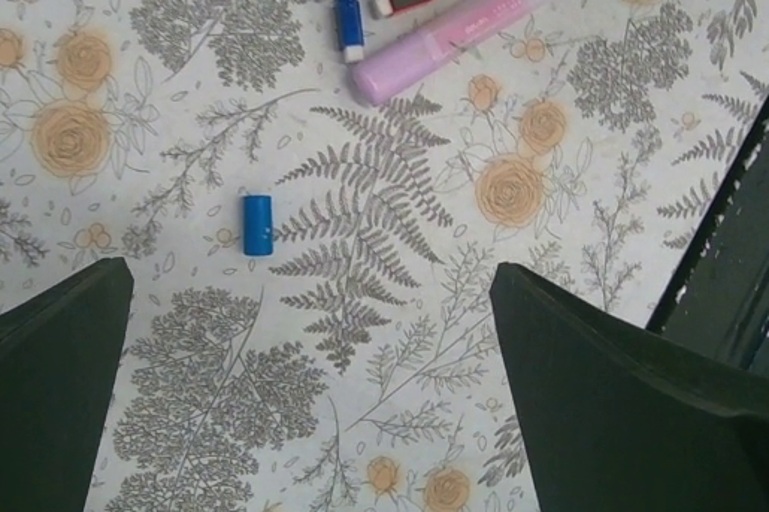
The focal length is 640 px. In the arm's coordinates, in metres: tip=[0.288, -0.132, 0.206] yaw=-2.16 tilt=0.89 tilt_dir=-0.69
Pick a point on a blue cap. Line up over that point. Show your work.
Blue cap: at (256, 238)
Going straight down, the gripper lands at: (273, 232)
Gap right in the image ≈ -0.009 m
Gap up in the image ≈ -0.003 m
Image right, in the arm's axes = (cos(yaw), sin(yaw)) = (cos(-2.16), sin(-2.16)) = (-0.556, -0.831)
Image up, in the arm's axes = (-sin(yaw), cos(yaw)) = (0.831, -0.556)
Move = gap right × image right + gap up × image up = -0.009 × (-0.556, -0.831) + (-0.003) × (0.831, -0.556) = (0.003, 0.009) m
New position = tip + move = (0.288, -0.132) + (0.003, 0.009) = (0.291, -0.123) m
Length of the move = √(0.003² + 0.009²) = 0.009 m
Lined up already (within 0.02 m)? 0.009 < 0.02, so yes
